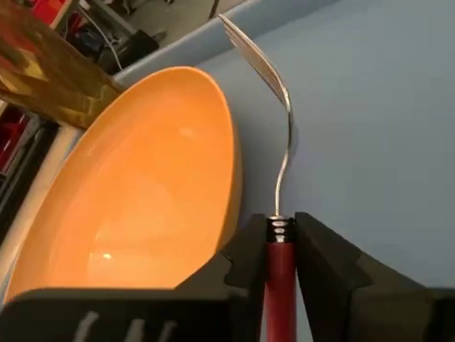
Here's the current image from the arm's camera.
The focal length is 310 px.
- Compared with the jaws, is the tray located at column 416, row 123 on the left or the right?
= right
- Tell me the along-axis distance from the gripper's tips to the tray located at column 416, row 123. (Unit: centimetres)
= 3.5
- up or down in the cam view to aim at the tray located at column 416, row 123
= up
